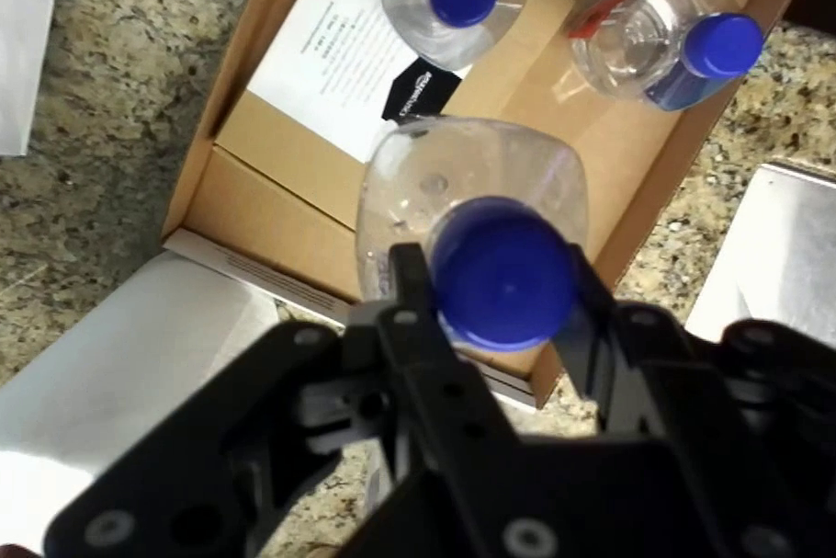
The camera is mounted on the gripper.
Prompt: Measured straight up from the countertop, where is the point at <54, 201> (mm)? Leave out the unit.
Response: 0

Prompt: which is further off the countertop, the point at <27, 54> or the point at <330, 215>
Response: point at <27, 54>

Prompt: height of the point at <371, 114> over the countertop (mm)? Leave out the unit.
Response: 23

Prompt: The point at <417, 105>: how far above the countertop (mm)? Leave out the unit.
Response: 22

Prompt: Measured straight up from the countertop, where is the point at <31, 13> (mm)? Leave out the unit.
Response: 74

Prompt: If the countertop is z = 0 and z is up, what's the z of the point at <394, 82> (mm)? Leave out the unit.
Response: 23

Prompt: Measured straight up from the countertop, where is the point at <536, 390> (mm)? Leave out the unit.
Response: 16

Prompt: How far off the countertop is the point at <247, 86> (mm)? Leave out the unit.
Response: 29

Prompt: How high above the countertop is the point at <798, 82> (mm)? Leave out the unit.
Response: 0

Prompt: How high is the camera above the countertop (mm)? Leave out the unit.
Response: 525

